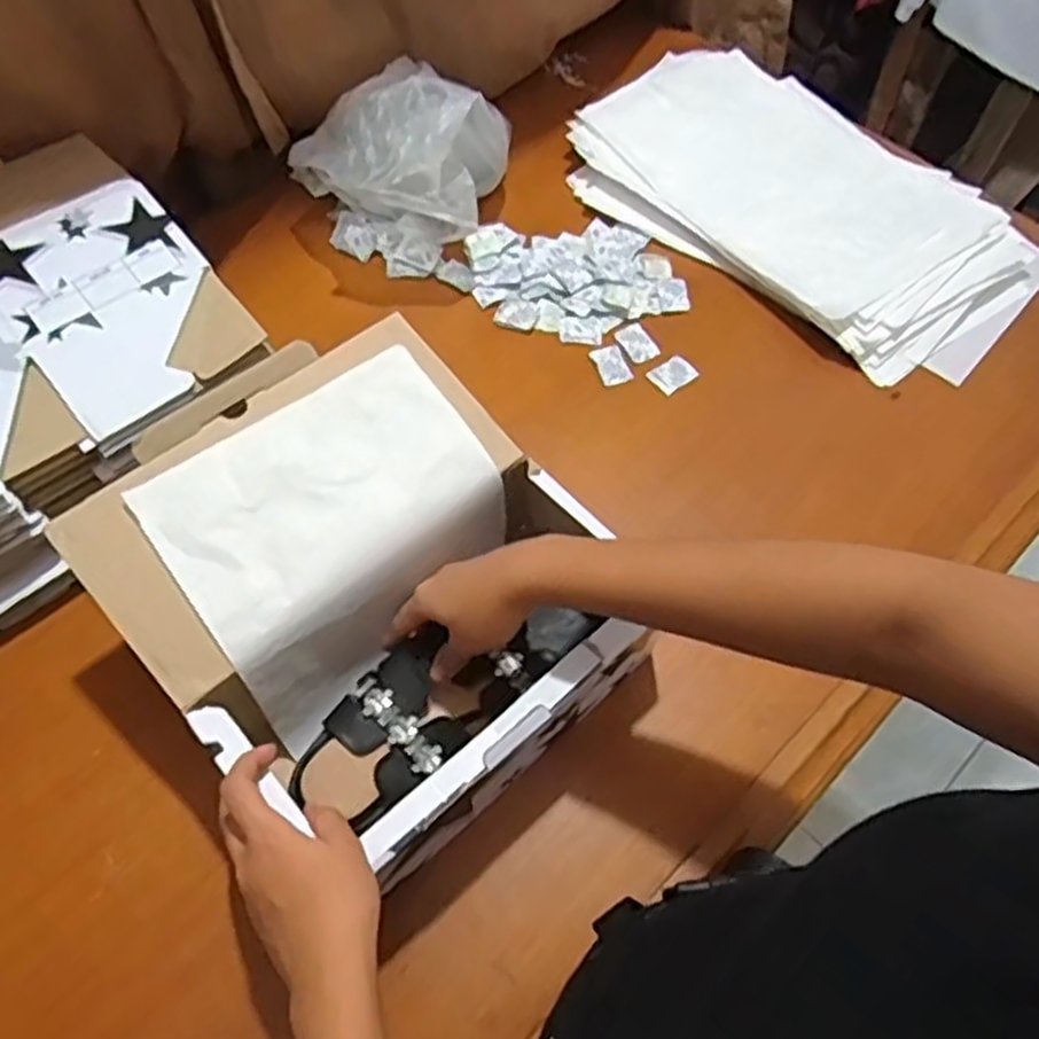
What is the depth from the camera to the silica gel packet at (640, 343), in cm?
78.4
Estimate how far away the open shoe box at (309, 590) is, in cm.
57.0
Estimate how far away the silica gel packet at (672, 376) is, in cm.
76.8
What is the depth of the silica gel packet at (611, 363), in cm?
77.2
